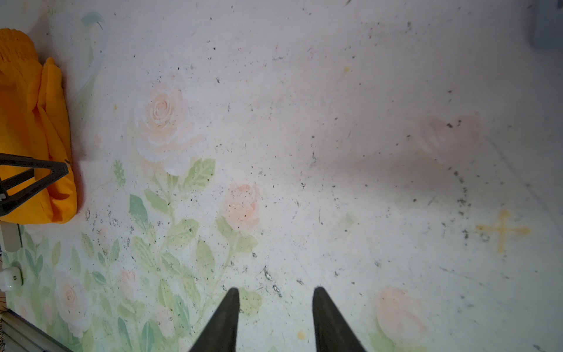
Q: is there a faded yellow cross here
A: Yep.
